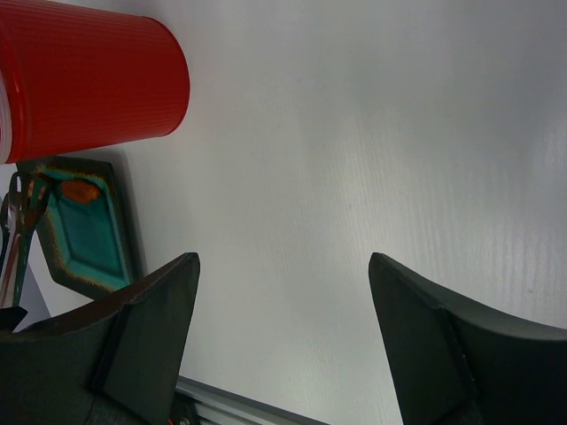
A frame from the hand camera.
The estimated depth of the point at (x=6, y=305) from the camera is 386 millimeters.
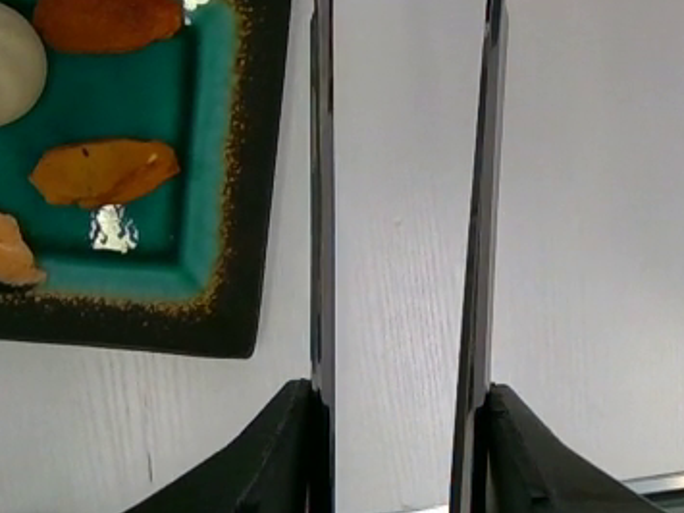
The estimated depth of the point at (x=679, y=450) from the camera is 426 millimeters.
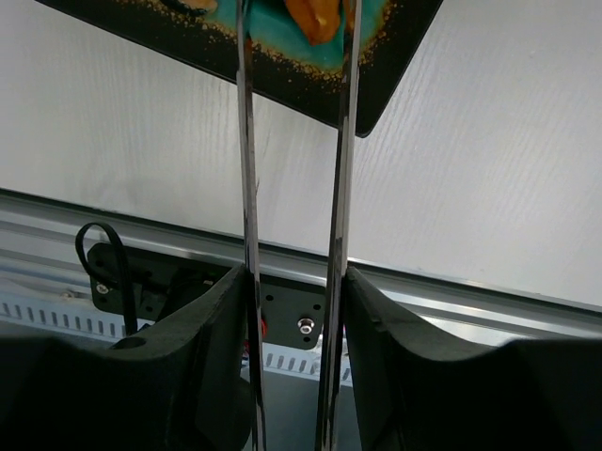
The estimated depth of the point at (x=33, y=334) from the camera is 342 millimeters.
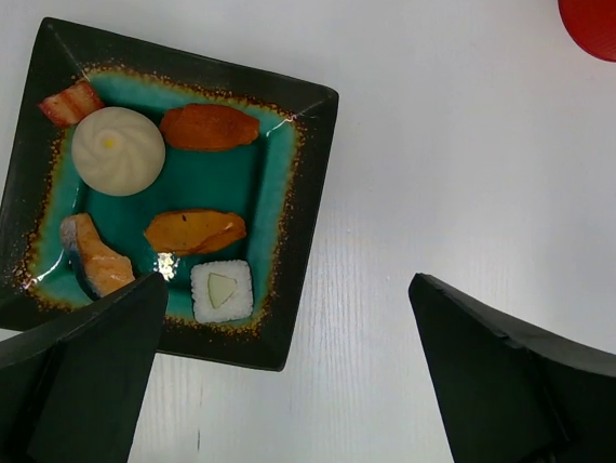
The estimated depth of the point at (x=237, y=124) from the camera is 292 millimeters.
